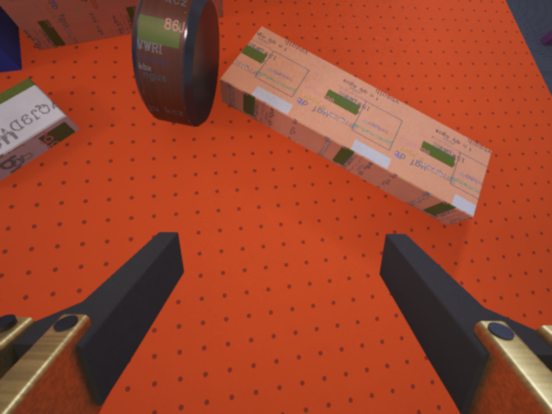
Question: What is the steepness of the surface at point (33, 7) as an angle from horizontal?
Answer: 90 degrees

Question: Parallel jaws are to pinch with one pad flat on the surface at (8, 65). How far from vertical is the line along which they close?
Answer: 90 degrees

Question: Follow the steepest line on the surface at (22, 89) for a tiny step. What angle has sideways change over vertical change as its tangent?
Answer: 90 degrees

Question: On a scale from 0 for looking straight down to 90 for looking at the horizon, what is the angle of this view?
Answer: 18 degrees

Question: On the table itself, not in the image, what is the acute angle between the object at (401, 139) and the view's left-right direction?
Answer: 28 degrees

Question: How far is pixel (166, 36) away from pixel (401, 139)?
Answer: 179 mm

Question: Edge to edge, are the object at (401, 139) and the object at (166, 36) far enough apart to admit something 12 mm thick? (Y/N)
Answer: N

